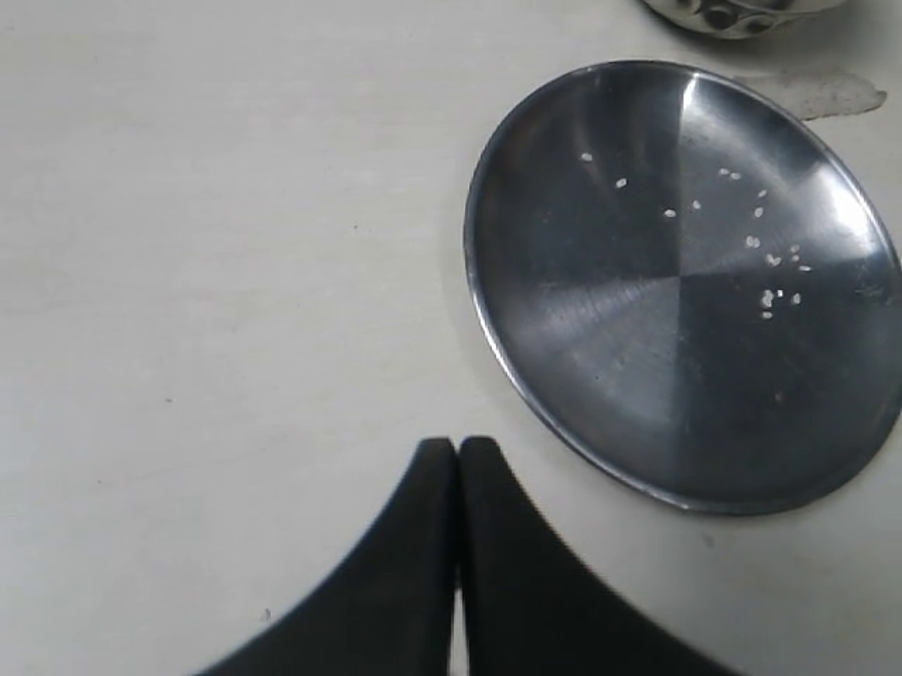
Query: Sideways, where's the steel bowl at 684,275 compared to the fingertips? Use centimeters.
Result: 10.2cm right.
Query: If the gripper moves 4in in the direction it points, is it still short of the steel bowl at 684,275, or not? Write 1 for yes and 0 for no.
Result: 1
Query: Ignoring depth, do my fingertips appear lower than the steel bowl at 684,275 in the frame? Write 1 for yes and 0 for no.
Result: 1.
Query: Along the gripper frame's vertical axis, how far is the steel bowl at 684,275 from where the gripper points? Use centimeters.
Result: 2.3cm down.
